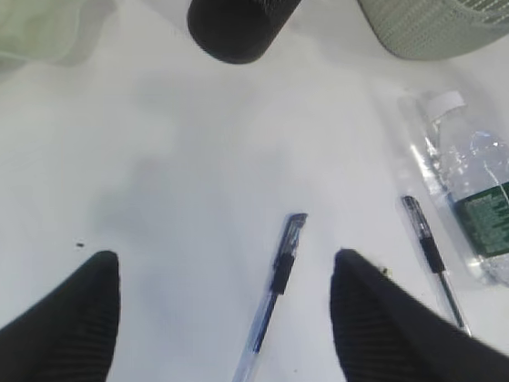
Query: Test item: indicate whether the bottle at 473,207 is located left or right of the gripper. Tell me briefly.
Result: From the hand's current position, the bottle at 473,207 is to the right.
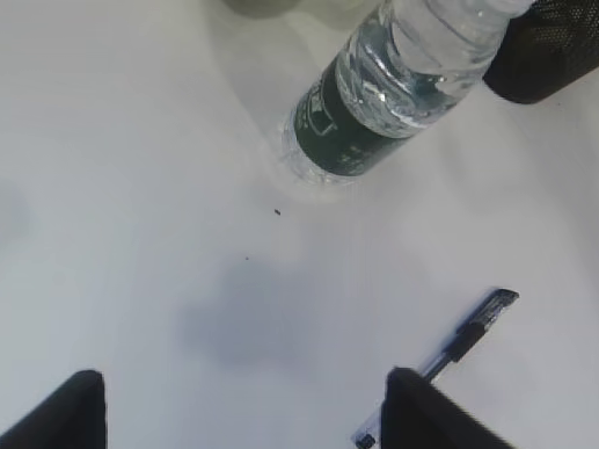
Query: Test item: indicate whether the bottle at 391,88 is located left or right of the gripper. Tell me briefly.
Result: From the hand's current position, the bottle at 391,88 is to the right.
